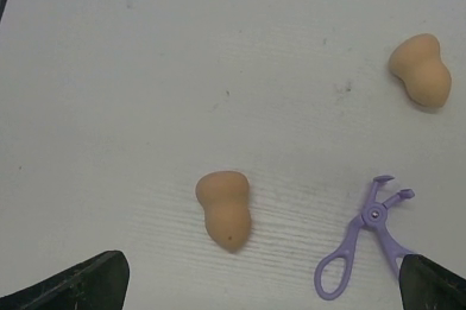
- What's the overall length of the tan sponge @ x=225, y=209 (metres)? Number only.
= 0.058
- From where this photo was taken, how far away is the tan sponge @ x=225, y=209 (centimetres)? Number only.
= 32.0
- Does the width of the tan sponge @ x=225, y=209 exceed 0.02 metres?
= yes
